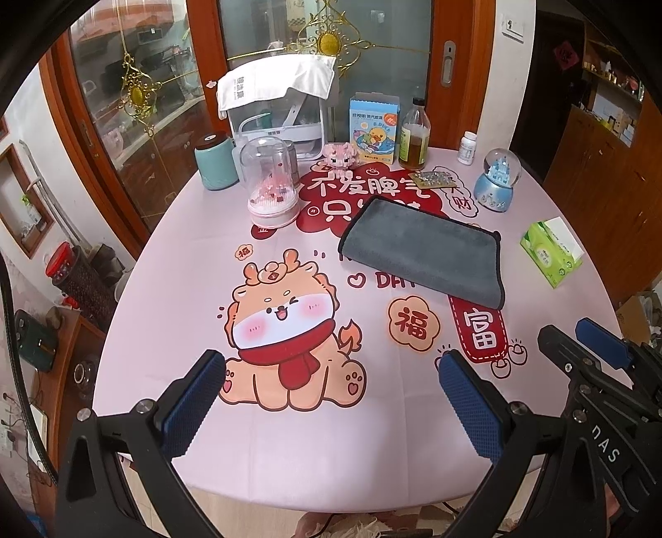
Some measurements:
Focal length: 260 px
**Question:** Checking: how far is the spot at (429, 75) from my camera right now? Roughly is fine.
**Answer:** 0.54 m

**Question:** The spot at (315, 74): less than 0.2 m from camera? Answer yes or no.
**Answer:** No

